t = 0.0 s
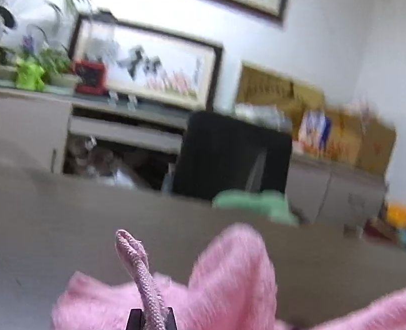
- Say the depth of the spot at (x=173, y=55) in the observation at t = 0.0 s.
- about 2.12 m
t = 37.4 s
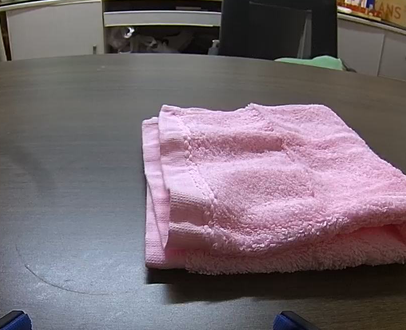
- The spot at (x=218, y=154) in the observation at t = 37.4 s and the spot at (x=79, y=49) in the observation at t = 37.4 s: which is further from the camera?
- the spot at (x=79, y=49) in the observation at t = 37.4 s
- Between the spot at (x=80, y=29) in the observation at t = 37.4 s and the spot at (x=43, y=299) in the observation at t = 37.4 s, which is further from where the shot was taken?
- the spot at (x=80, y=29) in the observation at t = 37.4 s
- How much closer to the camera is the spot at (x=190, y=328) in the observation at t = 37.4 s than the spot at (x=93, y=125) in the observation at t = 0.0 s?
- 1.40 m
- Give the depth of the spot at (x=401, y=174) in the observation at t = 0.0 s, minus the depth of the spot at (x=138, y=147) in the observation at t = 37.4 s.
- 1.59 m
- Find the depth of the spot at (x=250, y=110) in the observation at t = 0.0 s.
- about 1.90 m
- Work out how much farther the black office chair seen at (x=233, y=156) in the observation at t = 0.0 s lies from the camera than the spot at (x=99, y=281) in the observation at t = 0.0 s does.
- about 1.20 m
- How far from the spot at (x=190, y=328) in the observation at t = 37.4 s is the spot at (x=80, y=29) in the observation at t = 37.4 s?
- about 1.53 m
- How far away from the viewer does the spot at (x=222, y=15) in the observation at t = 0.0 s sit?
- about 2.14 m
